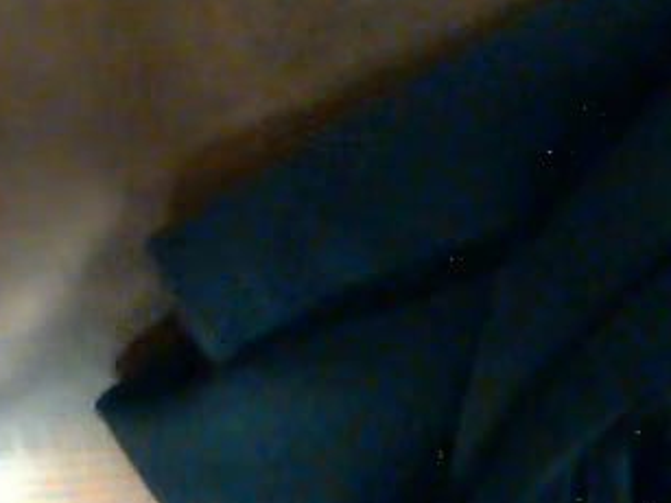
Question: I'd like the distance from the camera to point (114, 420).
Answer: 3.7 in

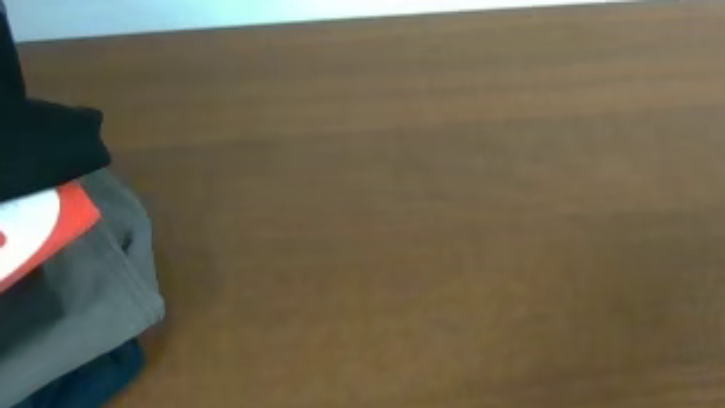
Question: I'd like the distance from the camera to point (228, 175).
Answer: 22.1 in

